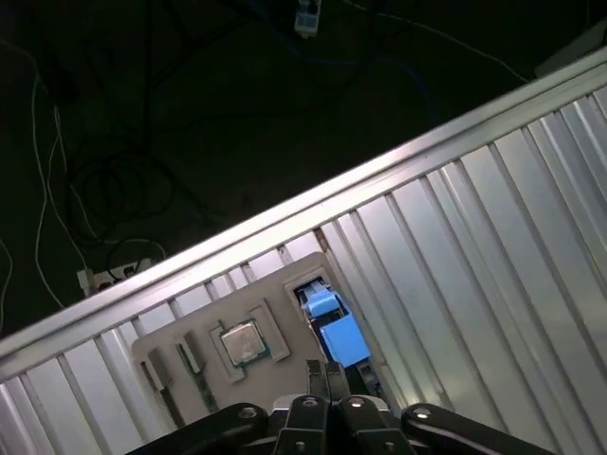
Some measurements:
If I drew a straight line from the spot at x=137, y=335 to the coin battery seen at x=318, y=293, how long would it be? I'd need a view that shows the coin battery, and this one doesn't.
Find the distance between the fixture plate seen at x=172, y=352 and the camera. The camera sees the fixture plate seen at x=172, y=352 at a depth of 35 centimetres.
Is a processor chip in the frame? yes
